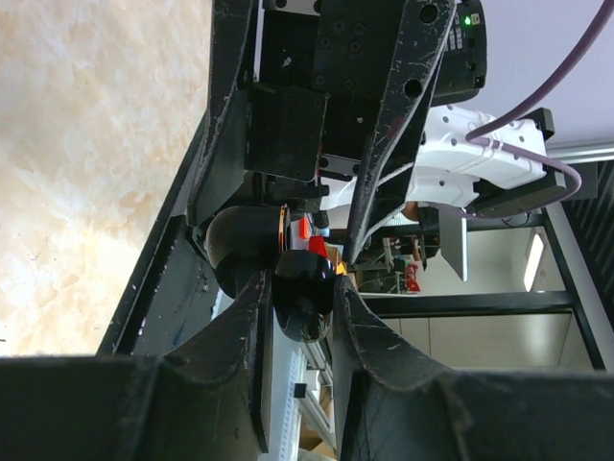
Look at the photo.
true distance the spot at pixel (121, 240) to the spot at pixel (461, 316) ... 4636 millimetres
farther one between the spot at pixel (31, 254) and the spot at pixel (461, 316) ... the spot at pixel (461, 316)
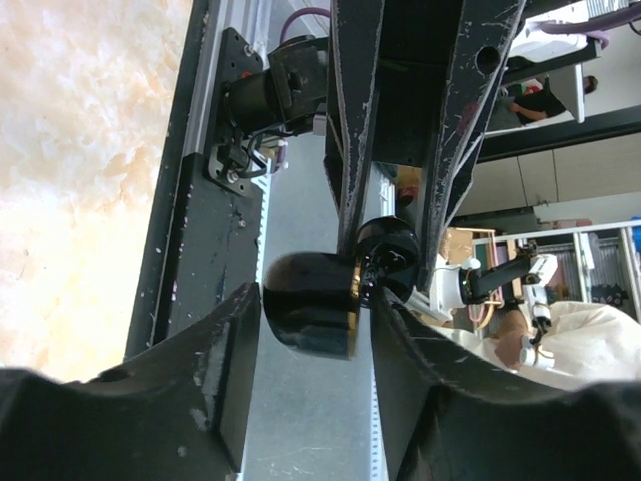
true distance the spot at pixel (297, 294) to the spot at pixel (470, 91) ... 92 millimetres
farther one between the spot at pixel (293, 42) and the spot at pixel (29, 336) ... the spot at pixel (293, 42)
